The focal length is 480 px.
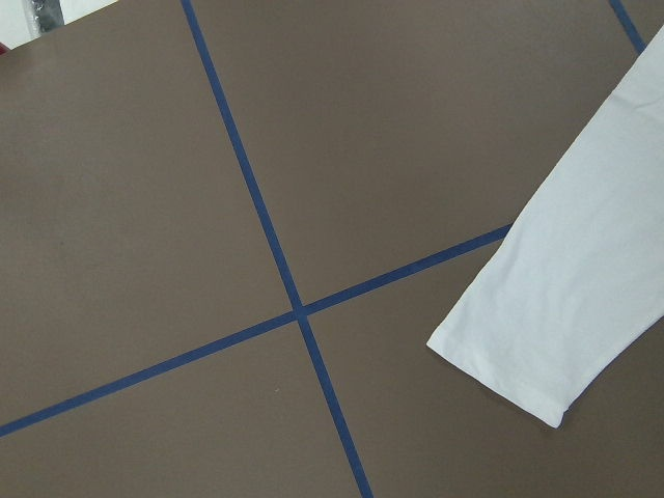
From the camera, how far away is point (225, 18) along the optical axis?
52.0cm

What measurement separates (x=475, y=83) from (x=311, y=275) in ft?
0.82

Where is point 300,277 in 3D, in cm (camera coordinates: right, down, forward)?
(-3.1, 2.5, 46.9)

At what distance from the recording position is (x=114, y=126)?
0.52 m

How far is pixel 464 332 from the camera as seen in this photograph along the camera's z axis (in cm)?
44.3

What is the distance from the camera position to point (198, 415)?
18.16 inches

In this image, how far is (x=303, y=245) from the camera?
0.47 m

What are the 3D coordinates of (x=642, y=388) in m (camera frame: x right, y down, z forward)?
(0.271, 0.119, 0.419)

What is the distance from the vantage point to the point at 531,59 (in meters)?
0.47

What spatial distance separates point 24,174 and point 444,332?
1.546 feet

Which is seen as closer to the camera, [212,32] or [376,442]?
[376,442]

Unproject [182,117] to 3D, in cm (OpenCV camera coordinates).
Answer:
(-15.9, -14.2, 50.9)

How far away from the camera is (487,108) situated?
0.47 m

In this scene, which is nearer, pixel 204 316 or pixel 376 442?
pixel 376 442

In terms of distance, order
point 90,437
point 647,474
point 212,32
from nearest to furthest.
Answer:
point 647,474, point 90,437, point 212,32

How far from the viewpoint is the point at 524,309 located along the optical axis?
1.443 feet

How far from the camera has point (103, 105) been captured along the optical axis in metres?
0.52

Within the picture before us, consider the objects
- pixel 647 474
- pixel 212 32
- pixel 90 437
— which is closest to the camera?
pixel 647 474

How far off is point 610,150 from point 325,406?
0.36 meters

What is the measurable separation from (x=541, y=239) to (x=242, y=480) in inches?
14.04

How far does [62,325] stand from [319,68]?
0.37m

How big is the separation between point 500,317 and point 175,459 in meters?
0.33
